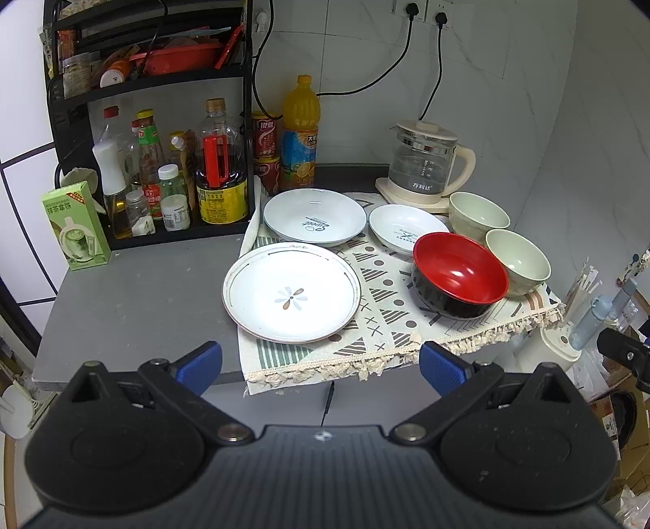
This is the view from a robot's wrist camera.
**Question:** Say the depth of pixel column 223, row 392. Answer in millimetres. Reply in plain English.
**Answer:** Roughly 392 mm from the viewpoint.

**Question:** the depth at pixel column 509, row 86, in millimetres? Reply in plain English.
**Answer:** The depth is 678 mm.

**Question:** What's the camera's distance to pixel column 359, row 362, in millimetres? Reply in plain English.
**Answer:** Estimated at 386 mm.

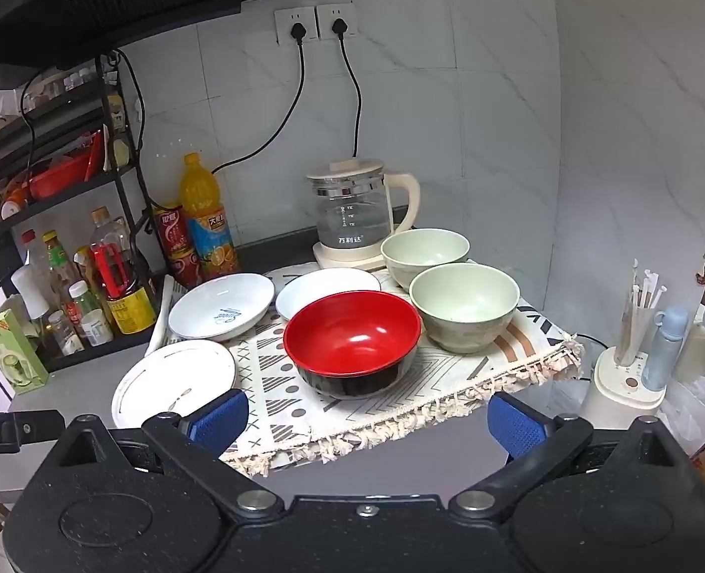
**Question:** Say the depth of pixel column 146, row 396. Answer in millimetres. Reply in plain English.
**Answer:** Roughly 454 mm from the viewpoint.

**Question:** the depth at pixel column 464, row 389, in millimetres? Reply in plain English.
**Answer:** The depth is 432 mm.

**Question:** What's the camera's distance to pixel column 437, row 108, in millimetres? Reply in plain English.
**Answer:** Estimated at 791 mm.

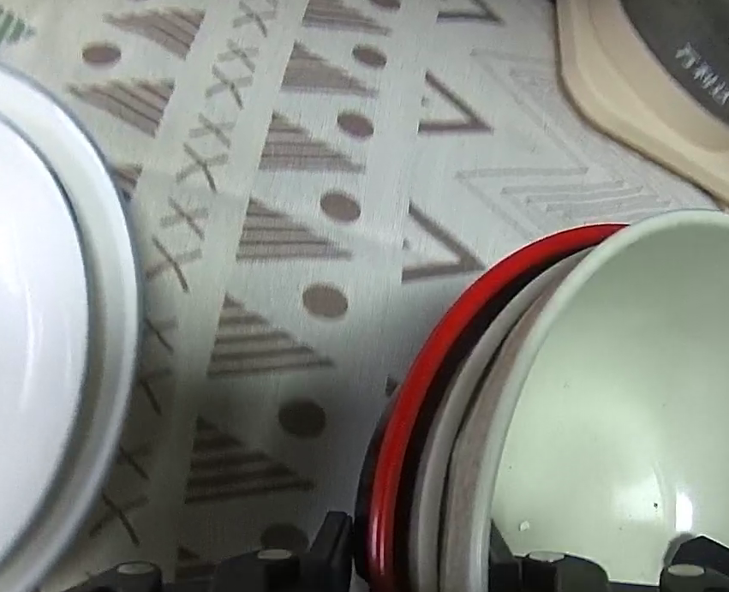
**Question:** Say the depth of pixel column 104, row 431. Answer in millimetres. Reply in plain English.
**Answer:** Roughly 165 mm from the viewpoint.

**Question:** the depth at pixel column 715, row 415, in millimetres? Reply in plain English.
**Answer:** The depth is 182 mm.

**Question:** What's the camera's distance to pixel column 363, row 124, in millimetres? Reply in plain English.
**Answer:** Estimated at 281 mm.

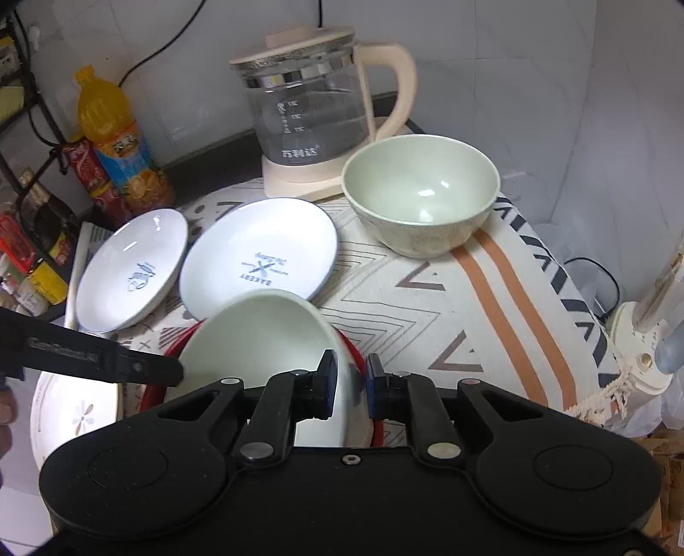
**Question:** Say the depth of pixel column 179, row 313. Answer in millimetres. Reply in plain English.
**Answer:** Roughly 308 mm from the viewpoint.

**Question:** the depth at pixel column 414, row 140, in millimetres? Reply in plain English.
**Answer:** The depth is 317 mm.

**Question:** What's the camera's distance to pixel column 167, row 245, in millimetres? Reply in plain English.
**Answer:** Estimated at 362 mm.

